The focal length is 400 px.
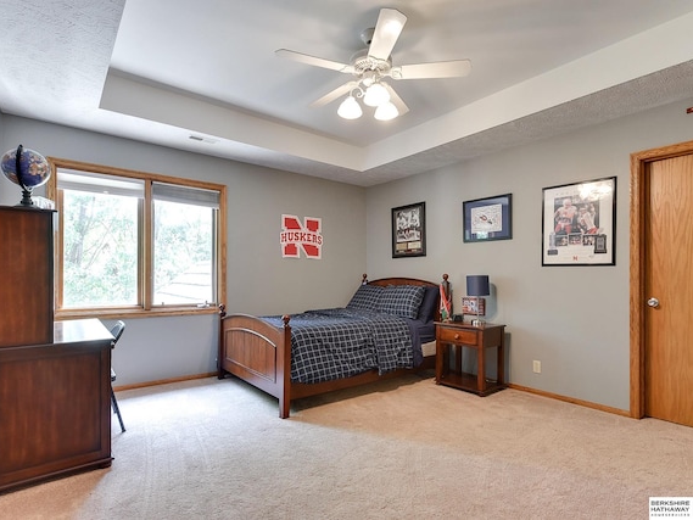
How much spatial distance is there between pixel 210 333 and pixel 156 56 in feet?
8.57

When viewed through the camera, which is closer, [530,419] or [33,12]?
[33,12]

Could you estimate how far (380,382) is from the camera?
3953 mm

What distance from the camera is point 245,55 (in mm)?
2698

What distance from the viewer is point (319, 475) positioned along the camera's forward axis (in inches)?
85.4

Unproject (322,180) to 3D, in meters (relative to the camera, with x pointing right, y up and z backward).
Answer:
(-0.31, 1.02, -5.11)

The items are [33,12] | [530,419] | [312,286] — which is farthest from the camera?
[312,286]

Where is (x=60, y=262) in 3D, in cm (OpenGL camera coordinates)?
(-246, -2, -340)

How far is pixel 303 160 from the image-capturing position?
13.9 feet

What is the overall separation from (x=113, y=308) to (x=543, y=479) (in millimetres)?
3631

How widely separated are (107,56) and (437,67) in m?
1.94

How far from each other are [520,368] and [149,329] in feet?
11.7

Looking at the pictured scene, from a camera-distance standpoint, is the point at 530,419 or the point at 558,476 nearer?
the point at 558,476

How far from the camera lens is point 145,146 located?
3827 millimetres

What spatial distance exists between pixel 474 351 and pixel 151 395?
313 centimetres

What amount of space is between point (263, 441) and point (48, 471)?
3.76ft

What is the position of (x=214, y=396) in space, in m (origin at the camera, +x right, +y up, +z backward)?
(-1.17, -1.21, -3.51)

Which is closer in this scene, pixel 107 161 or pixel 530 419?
pixel 530 419

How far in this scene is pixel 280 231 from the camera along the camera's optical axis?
470 cm

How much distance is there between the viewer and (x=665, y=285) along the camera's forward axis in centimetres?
293

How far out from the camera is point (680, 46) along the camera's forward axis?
7.59 feet

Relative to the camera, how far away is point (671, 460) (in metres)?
2.28

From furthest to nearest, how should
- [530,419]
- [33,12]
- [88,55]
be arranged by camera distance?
1. [530,419]
2. [88,55]
3. [33,12]
